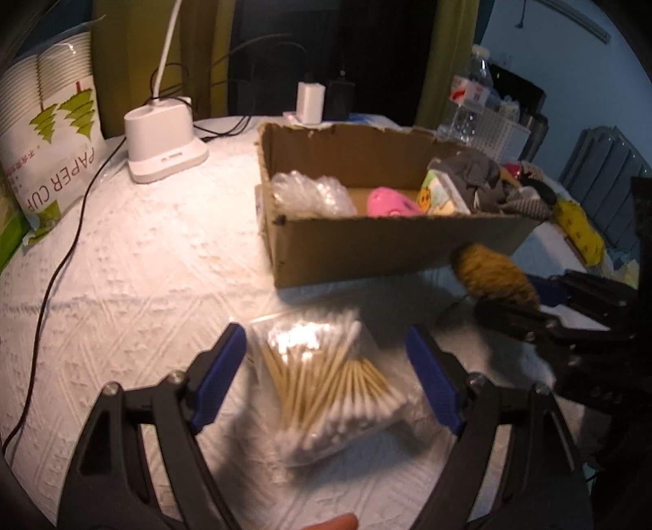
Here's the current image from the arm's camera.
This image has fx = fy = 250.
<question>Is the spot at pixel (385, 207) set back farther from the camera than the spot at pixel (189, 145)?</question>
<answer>no</answer>
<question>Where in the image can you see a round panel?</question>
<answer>I can't see the round panel here.</answer>
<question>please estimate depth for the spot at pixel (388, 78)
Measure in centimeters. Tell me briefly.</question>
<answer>74.6 centimeters from the camera.</answer>
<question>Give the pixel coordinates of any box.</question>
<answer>(390, 244)</answer>
